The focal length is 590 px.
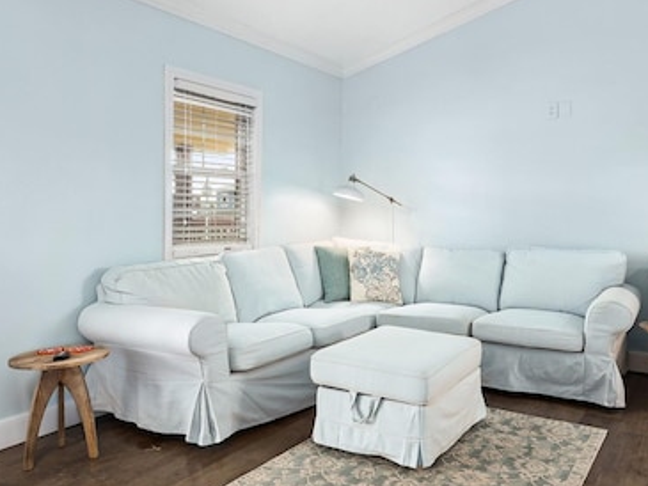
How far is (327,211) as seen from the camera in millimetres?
5243

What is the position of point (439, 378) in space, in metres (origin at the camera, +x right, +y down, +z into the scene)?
(0.51, 0.60, 2.60)

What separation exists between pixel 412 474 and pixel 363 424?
312 millimetres

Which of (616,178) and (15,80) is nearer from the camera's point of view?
(15,80)

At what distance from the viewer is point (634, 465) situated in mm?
2575

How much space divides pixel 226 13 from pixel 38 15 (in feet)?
4.29

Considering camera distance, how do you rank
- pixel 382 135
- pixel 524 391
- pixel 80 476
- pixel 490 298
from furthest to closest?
pixel 382 135 → pixel 490 298 → pixel 524 391 → pixel 80 476

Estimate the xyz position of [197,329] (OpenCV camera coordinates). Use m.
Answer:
(-0.57, 0.39, 2.74)

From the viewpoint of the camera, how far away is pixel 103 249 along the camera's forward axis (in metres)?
3.37

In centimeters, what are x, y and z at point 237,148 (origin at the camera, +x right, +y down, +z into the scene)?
(-63, -70, 437)

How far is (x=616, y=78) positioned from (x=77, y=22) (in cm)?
353

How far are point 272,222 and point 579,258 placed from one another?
2.26 meters

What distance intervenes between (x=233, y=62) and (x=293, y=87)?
718 mm

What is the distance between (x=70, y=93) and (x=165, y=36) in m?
0.81

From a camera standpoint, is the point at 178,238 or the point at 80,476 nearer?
the point at 80,476

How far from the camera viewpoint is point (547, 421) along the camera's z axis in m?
3.13

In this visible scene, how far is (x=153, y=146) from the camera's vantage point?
365 cm

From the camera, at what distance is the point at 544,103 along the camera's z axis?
4352 millimetres

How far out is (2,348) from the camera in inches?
115

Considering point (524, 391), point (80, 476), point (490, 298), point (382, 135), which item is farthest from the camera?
point (382, 135)

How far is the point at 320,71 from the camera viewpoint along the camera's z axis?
5097 millimetres

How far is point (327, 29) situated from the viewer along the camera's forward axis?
14.8 ft

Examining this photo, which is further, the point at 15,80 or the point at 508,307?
the point at 508,307
